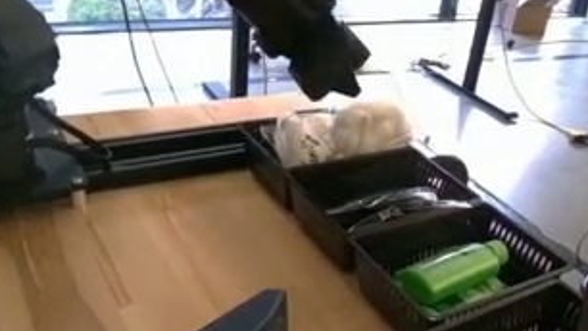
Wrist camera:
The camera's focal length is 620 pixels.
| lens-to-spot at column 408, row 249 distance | 52.3 cm |
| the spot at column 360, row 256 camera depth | 49.2 cm |
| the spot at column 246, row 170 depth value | 69.3 cm |
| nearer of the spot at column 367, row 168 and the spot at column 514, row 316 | the spot at column 514, row 316 |
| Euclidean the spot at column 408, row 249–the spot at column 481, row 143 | 247.3 cm |
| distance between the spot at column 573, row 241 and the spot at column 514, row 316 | 191.0 cm |
